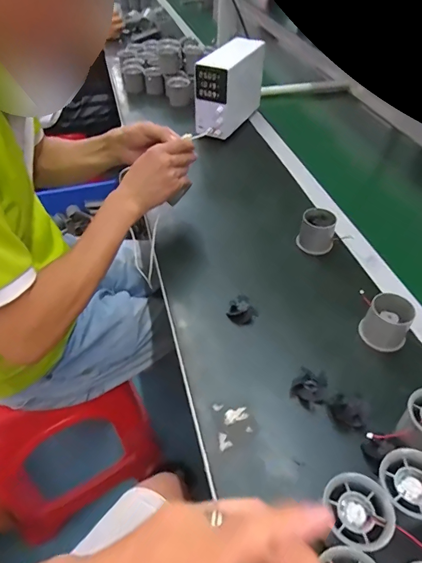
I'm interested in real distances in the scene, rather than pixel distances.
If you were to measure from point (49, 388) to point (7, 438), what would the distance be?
0.169 meters

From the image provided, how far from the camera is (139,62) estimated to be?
3.533 feet

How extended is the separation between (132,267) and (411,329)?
53.4 cm

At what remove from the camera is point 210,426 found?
0.429m

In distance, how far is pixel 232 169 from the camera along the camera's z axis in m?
0.819

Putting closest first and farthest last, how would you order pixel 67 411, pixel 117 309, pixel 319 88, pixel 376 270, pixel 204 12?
1. pixel 376 270
2. pixel 117 309
3. pixel 67 411
4. pixel 319 88
5. pixel 204 12

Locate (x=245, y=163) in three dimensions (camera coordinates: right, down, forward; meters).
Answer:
(0.072, -0.244, 0.823)

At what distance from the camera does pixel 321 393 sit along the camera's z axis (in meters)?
0.453

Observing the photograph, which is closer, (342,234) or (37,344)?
(37,344)

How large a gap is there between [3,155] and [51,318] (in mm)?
190

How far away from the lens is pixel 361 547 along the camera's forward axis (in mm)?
311

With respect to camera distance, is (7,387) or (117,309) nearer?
(7,387)

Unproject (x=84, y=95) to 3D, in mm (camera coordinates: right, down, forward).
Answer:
(-425, -623, 1335)

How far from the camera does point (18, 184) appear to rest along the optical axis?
1.546 ft

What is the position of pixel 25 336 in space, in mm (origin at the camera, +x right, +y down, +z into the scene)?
(-207, 61, 442)

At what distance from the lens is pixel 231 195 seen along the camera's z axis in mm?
756

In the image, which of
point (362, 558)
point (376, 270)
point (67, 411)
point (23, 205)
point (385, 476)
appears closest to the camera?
point (362, 558)

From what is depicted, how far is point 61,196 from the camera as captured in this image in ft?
4.598

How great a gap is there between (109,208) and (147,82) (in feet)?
2.148

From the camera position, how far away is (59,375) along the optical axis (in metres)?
0.669

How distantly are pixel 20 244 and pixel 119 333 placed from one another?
29.0 centimetres

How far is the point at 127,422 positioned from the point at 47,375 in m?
0.445

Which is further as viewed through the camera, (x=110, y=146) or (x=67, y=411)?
(x=67, y=411)
